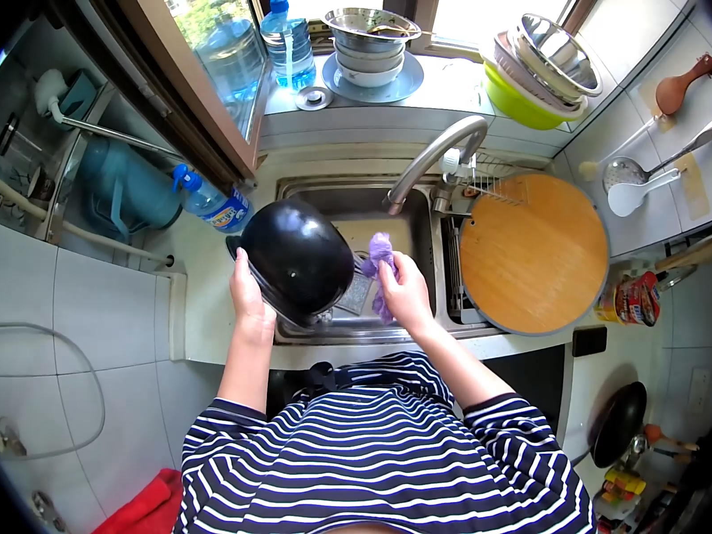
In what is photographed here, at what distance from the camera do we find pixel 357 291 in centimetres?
81.9

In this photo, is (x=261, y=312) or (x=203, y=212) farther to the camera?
(x=203, y=212)

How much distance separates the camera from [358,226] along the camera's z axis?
85.8cm

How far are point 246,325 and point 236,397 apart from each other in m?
0.11

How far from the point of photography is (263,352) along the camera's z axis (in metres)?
0.35

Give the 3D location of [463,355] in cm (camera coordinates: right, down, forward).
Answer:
(14.5, 12.1, 33.6)

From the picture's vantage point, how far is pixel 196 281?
62.2 cm

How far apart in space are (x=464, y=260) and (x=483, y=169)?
0.779 feet

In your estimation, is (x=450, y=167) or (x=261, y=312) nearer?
(x=261, y=312)

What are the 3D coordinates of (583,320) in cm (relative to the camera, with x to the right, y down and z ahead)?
(64.5, 16.0, 56.7)

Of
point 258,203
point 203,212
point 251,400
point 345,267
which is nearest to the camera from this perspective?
point 251,400

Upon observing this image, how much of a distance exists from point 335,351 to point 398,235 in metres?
0.41

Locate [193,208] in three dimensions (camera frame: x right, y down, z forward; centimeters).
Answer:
(-35.8, -12.6, 51.4)

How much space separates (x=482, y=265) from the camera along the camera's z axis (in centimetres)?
63.3

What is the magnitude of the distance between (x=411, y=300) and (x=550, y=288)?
40.9 centimetres

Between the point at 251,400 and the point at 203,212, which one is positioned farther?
the point at 203,212

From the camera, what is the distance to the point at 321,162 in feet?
2.15

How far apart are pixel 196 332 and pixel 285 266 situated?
400 mm

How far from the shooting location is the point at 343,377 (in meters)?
0.46

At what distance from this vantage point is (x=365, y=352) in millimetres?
573

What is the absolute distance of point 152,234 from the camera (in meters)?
0.65

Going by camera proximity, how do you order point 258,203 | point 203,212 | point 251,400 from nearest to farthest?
point 251,400, point 203,212, point 258,203

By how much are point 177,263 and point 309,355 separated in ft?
1.44
